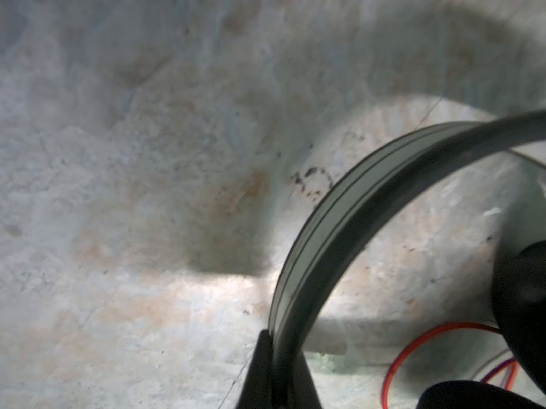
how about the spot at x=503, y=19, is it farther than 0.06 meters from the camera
yep
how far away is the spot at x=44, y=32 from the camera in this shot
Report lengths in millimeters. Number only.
80
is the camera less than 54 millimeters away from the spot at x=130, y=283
nope
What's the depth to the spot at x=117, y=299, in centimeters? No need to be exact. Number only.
11
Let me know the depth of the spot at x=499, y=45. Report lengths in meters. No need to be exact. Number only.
0.10
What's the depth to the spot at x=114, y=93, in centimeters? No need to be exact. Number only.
9
